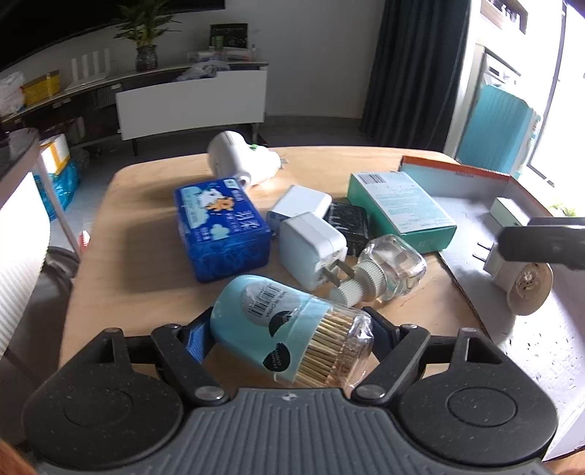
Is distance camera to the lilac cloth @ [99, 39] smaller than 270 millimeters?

This photo doesn't show any lilac cloth.

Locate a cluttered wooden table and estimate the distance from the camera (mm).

[146, 255], 202 millimeters

